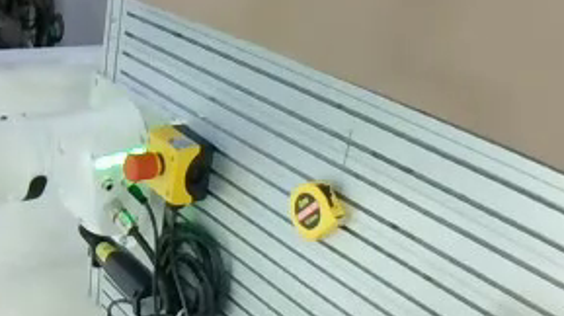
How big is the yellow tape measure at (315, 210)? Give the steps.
Real size: about 6.0 cm
Edge pixels: (303, 184), (328, 235)
Size in the image = sqrt((328 - 303)^2 + (235 - 184)^2) = 57 px
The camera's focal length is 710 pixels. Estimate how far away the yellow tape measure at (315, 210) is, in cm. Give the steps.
Distance from the camera = focal length * real size / size in the image = 710 * 6.0 / 57 = 74.7 cm
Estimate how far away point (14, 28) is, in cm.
339.7
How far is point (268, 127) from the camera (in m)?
0.811
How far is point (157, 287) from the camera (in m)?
0.985
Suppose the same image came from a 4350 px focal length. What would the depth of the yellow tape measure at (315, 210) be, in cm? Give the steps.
Distance from the camera = focal length * real size / size in the image = 4350 * 6.0 / 57 = 457.9 cm
